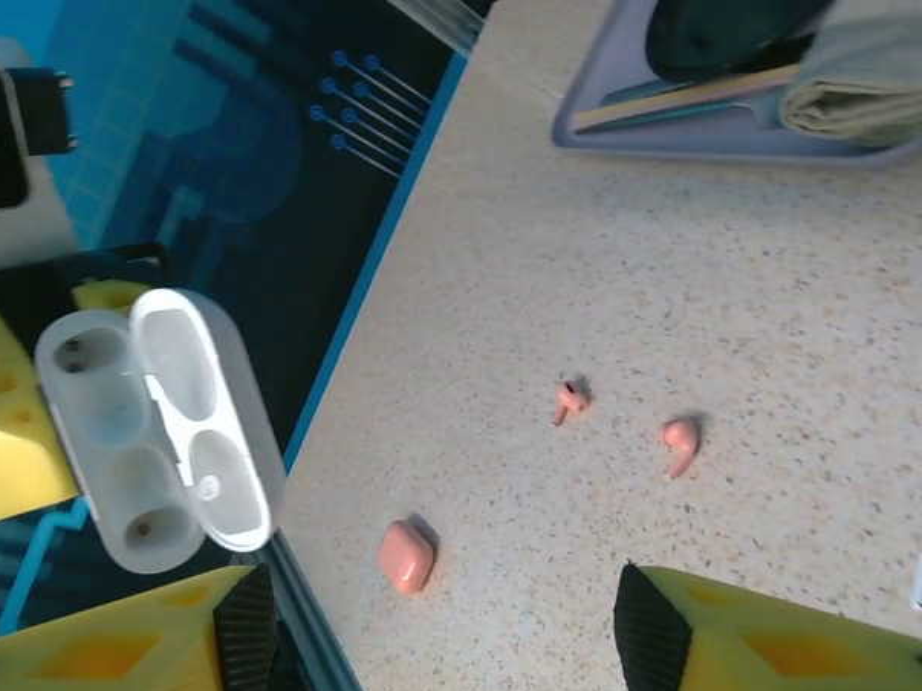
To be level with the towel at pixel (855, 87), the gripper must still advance 205 mm.
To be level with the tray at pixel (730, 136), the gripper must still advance 322 mm.
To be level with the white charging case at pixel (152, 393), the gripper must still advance 49 mm.
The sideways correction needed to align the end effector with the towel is 172 mm right.
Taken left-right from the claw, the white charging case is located 65 mm left.
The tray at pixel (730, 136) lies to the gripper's right.
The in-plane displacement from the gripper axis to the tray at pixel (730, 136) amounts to 177 mm right and 41 mm up.
